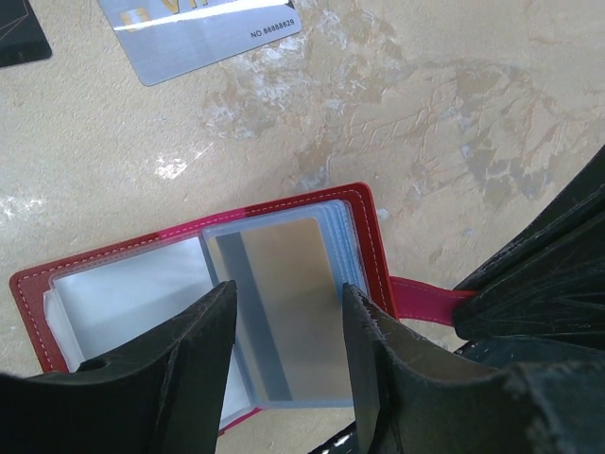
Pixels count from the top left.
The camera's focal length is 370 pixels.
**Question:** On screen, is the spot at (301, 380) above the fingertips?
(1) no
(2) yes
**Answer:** 1

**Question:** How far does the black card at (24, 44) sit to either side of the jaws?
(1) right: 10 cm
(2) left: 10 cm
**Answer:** 2

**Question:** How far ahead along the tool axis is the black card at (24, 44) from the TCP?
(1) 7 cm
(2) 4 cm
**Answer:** 1

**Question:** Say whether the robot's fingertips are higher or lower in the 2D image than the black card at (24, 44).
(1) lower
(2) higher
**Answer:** 1

